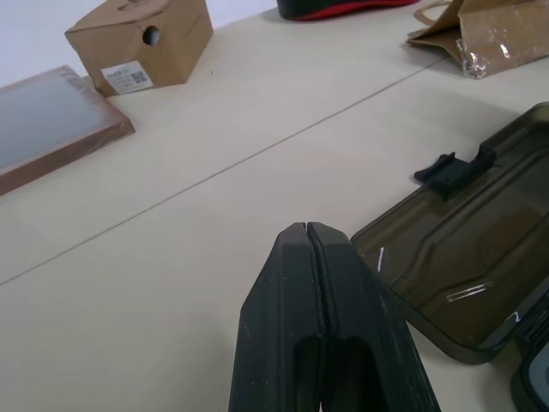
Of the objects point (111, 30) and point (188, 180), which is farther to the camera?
point (111, 30)

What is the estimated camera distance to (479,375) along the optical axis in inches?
4.88

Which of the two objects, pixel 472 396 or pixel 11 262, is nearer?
pixel 472 396

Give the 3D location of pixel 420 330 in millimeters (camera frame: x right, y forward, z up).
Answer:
(61, 141, -52)

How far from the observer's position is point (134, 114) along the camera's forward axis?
373mm

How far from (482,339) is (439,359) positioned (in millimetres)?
18

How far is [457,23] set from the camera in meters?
0.33

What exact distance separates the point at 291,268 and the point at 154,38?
40.2 centimetres

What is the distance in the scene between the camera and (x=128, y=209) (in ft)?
0.81

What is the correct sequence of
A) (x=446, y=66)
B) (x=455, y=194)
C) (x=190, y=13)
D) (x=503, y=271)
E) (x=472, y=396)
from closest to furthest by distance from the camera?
(x=472, y=396) → (x=503, y=271) → (x=455, y=194) → (x=446, y=66) → (x=190, y=13)

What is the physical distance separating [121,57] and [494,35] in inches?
15.31

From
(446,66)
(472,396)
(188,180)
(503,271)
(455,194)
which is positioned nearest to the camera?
(472,396)

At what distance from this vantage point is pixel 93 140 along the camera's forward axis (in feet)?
1.05

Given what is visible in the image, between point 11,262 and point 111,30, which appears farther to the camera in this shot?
point 111,30

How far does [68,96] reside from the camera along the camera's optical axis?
410 mm

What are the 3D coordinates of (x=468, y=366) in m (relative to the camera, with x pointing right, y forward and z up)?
(0.074, 0.127, -0.061)

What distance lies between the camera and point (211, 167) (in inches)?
10.59

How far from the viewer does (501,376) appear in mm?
123

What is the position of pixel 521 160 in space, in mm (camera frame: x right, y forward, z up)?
(153, 207, 28)

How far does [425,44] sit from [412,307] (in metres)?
0.33

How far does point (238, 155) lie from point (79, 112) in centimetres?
21.4

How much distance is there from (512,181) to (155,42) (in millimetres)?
375

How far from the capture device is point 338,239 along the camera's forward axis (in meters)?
0.08
